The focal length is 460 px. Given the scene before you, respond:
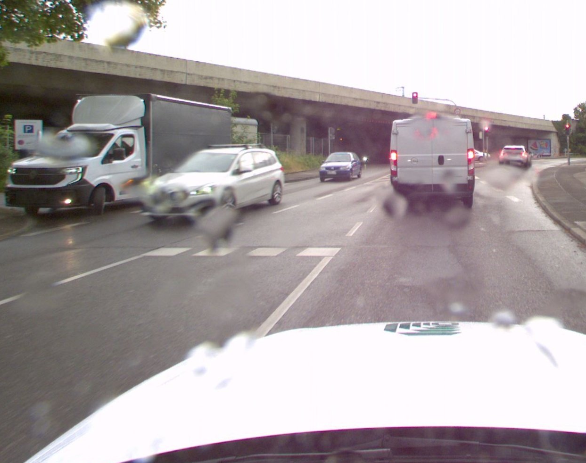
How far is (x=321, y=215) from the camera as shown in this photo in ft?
34.6

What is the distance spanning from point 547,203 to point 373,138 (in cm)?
6909

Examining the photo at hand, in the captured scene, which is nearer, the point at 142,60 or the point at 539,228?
the point at 539,228

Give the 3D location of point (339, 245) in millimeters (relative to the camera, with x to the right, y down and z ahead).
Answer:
(739, 210, 7185)

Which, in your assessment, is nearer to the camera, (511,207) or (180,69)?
(511,207)

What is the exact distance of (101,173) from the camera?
1315 cm

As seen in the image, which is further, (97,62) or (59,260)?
(97,62)

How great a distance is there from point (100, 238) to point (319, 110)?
118 ft

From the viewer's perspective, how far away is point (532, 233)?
7069 mm

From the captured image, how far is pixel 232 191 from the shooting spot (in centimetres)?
1123

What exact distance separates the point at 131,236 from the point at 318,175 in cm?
1823

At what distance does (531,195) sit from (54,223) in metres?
12.1

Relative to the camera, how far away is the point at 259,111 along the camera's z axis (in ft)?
139

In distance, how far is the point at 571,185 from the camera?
13.4 meters

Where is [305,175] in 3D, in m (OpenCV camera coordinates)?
(0.79, -3.01, 25.60)

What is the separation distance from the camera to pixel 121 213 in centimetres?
1317

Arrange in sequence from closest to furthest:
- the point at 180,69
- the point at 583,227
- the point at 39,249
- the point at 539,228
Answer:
the point at 583,227 < the point at 539,228 < the point at 39,249 < the point at 180,69

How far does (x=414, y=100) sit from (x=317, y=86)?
8.68 m

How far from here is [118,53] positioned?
3136cm

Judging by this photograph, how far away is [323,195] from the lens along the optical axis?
14.9m

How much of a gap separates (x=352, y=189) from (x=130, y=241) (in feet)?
30.0

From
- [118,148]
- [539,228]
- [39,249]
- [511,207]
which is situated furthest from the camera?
[118,148]

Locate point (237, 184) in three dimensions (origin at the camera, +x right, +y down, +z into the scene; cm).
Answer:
(-120, -112, 1133)
